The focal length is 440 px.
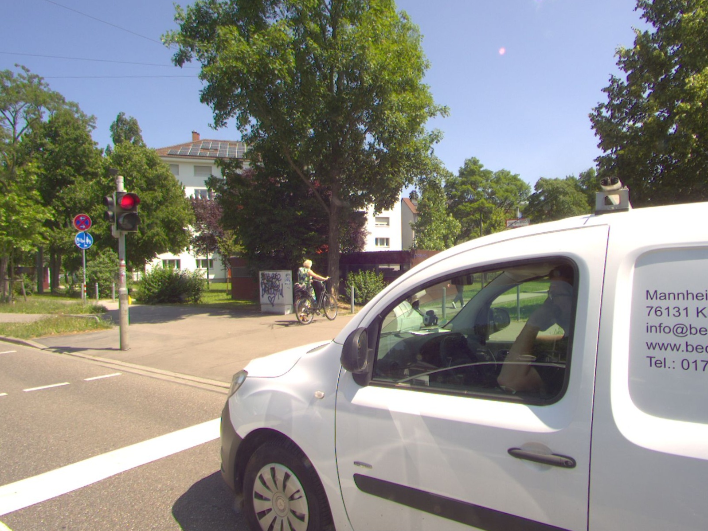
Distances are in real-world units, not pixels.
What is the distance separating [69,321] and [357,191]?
33.3ft

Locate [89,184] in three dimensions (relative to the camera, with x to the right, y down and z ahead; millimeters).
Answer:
(-18977, -5636, 32939)

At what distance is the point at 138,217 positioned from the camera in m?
8.92

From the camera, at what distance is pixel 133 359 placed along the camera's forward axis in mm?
8145

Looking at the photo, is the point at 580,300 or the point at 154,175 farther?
the point at 154,175

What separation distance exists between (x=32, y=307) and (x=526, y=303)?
2037 cm

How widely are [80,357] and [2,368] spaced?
117 centimetres

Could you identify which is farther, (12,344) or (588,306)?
(12,344)

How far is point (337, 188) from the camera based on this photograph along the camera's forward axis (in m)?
16.4

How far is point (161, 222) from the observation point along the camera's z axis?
29878 mm

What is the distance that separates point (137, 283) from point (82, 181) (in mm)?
19386

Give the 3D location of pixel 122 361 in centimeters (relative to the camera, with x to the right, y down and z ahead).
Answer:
(-409, 165, 802)

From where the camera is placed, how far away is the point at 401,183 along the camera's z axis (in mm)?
16038

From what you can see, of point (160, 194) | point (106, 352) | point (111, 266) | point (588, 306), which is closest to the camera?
point (588, 306)

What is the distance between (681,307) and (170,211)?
32.3 m

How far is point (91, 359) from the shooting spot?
838 cm

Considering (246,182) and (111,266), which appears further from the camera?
(111,266)

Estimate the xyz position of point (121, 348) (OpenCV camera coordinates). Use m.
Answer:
(-4.63, 1.59, 9.03)

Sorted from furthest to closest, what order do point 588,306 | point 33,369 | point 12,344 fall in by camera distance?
point 12,344 > point 33,369 > point 588,306

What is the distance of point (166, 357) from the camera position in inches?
318

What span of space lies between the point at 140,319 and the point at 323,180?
7.27 metres

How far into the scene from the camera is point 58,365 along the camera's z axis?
7723 millimetres

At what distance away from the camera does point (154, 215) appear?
30.2 meters
